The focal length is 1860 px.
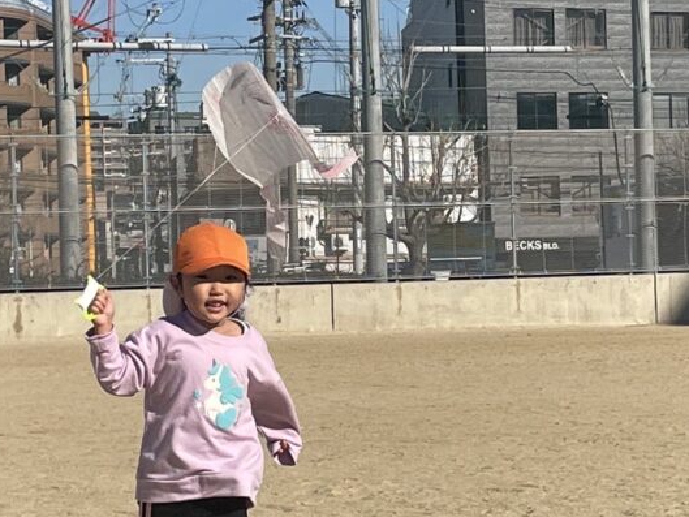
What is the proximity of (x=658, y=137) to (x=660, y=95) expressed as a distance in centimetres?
3239

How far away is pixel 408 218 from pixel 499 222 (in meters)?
1.77

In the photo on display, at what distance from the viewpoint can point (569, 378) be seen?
67.1 ft

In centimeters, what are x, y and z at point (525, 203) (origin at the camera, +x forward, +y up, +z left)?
(3609, 107, -352)

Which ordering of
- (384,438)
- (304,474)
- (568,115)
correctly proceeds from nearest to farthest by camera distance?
1. (304,474)
2. (384,438)
3. (568,115)

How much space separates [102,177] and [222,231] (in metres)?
30.2

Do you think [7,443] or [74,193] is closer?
[7,443]

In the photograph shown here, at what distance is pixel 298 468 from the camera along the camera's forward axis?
12.4m

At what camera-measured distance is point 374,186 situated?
36.0m

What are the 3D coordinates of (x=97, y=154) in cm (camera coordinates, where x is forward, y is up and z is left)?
(4725, 260, 620)

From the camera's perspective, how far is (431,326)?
34131 mm

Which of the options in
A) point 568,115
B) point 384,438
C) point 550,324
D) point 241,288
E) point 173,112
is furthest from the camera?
point 568,115

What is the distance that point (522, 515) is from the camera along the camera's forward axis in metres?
9.75

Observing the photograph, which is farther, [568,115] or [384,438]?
[568,115]

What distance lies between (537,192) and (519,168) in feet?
2.20

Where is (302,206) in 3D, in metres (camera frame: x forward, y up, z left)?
(35.91, 1.00, 0.80)

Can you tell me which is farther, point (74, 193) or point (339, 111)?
point (339, 111)

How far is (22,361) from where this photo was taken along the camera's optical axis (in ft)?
86.5

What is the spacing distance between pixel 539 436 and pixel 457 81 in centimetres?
5903

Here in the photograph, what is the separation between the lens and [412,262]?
117 ft

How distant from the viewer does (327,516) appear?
396 inches

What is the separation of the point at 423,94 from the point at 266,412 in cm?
6830

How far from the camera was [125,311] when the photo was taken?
32.7 metres
